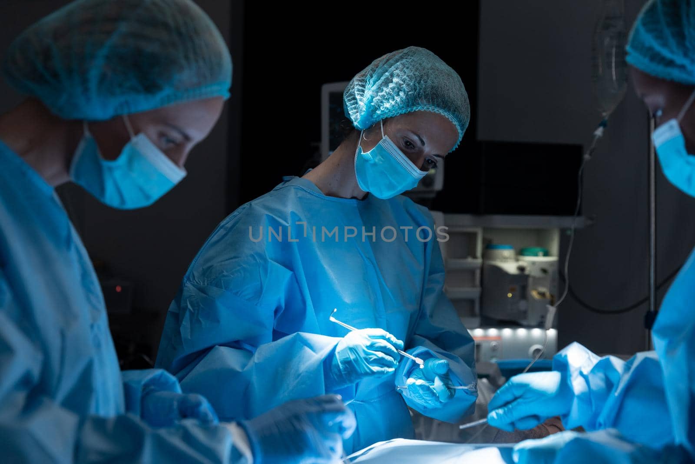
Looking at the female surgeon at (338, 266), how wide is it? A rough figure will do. Around 0.5 meters
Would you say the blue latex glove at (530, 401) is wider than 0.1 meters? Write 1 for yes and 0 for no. 0
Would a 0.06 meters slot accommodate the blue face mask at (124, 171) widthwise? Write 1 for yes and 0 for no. 0
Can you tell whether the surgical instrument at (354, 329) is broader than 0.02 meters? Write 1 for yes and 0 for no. 0
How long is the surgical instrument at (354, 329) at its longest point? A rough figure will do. Around 0.2 meters
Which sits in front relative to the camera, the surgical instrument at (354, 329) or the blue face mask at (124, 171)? The blue face mask
